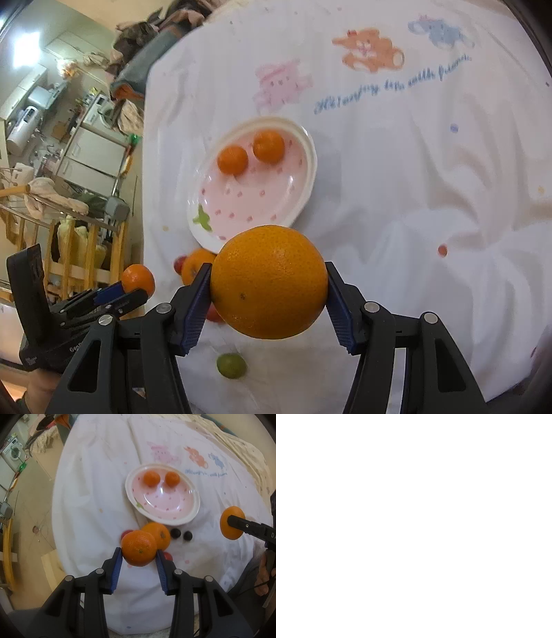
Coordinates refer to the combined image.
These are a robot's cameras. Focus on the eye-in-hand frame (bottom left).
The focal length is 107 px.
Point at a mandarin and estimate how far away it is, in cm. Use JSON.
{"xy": [139, 548], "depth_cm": 10.7}
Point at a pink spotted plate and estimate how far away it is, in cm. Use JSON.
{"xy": [172, 516], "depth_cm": 24.7}
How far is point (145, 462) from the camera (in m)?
0.295
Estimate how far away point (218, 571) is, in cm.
20.0
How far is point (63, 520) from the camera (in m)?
0.214
